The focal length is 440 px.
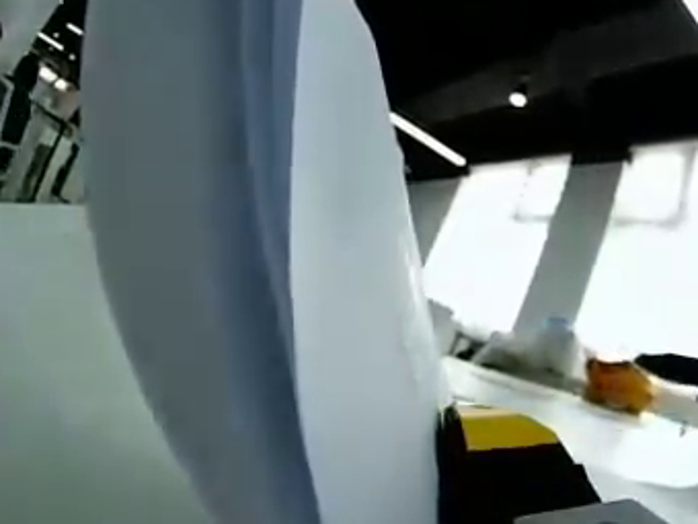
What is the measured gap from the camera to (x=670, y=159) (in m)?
2.50

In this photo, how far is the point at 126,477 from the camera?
14.2 cm

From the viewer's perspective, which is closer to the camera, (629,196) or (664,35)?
(664,35)

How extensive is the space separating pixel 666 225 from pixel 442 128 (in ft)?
8.84

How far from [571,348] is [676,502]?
7.072 ft

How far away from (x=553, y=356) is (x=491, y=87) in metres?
2.26

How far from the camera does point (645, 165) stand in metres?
2.70

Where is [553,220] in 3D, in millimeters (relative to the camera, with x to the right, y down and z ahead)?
(1745, -327, 3412)

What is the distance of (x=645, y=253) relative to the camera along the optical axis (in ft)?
8.10

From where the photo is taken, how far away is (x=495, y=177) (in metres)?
4.39

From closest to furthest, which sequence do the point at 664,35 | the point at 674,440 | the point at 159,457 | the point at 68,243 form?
the point at 159,457 → the point at 68,243 → the point at 674,440 → the point at 664,35

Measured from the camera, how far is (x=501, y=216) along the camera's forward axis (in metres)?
4.04

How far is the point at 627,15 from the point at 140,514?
2.79m

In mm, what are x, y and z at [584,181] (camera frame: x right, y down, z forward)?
(1989, -652, 3248)

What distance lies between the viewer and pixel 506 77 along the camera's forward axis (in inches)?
119.56

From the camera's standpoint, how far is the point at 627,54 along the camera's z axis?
82.72 inches

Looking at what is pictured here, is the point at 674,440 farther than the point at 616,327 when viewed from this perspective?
No

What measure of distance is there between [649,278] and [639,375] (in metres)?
1.35

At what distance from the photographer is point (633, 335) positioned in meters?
2.33

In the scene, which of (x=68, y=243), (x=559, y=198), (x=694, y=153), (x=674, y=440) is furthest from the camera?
(x=559, y=198)

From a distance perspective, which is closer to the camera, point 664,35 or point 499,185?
point 664,35

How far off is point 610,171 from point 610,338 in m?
1.43

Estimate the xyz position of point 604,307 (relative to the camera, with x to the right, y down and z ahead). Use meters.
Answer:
(1.750, 0.366, 2.632)
